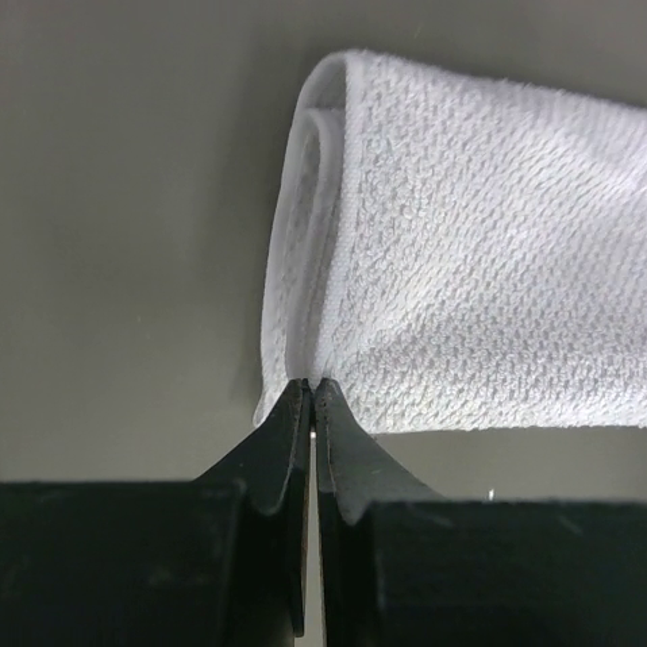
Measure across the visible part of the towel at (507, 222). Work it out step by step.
Physical size ≈ 10.8 cm
Edge pixels: (494, 426), (517, 83)
Apparent size = √((517 - 494)² + (426 - 83)²) = 344 px
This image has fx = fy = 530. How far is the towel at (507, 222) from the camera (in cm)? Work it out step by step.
Distance from the camera = focal length × physical size / apparent size = 530 × 10.8 / 344 = 16.6 cm
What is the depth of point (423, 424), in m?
0.16
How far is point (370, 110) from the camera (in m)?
0.14
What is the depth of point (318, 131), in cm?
14.1
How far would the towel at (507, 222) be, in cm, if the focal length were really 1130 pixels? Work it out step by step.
Distance from the camera = focal length × physical size / apparent size = 1130 × 10.8 / 344 = 35.5 cm
